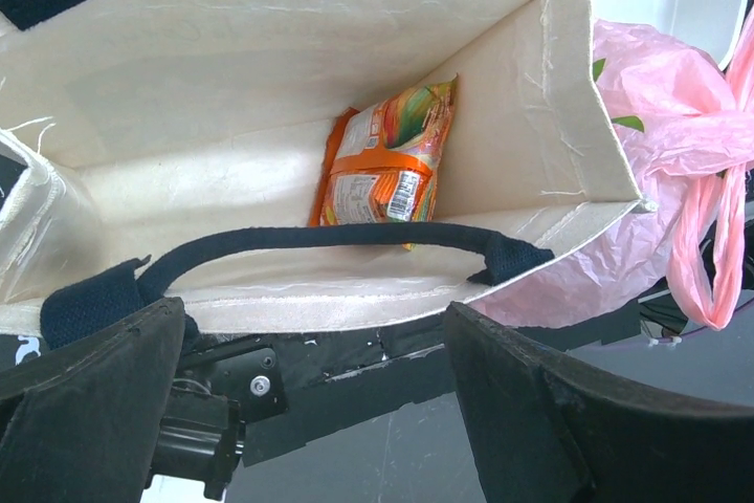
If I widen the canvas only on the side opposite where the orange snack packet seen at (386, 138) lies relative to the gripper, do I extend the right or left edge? left
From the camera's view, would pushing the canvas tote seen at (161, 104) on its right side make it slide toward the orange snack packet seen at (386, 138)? no
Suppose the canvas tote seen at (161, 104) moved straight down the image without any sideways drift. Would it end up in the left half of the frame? yes
